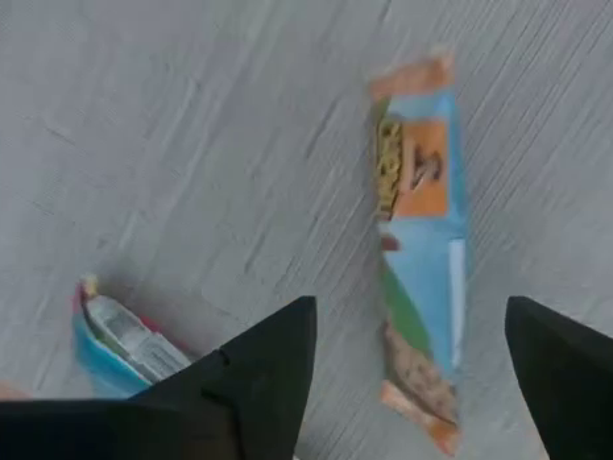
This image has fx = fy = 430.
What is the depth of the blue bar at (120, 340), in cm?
20.1
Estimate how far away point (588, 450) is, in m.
0.07
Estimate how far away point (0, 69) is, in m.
0.18
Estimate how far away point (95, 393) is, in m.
0.20
